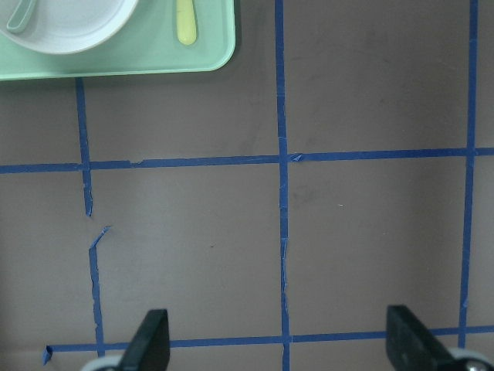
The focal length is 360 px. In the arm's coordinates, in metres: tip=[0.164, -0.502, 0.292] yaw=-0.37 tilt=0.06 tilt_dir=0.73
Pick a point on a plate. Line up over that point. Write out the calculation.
Plate: at (62, 26)
Where the gripper would land: (253, 219)
Gap right in the picture ≈ -0.220 m
Gap up in the picture ≈ 0.236 m
Picture right, in the arm's axes = (cos(yaw), sin(yaw)) = (cos(-0.37), sin(-0.37)) = (0.932, -0.362)
Picture up, in the arm's axes = (-sin(yaw), cos(yaw)) = (0.362, 0.932)
Move = gap right × picture right + gap up × picture up = -0.220 × (0.932, -0.362) + 0.236 × (0.362, 0.932) = (-0.120, 0.300) m
Target = tip + move = (0.164, -0.502) + (-0.120, 0.300) = (0.044, -0.202) m
Length of the move = √((-0.120)² + 0.300²) = 0.323 m
Lined up before moving (within 0.02 m)? 0.323 ≥ 0.02, so no
